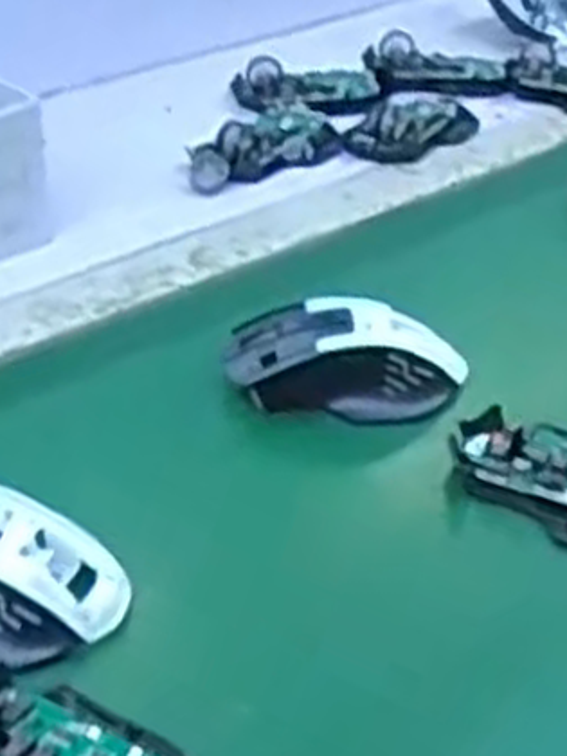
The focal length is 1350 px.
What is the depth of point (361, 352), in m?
0.63
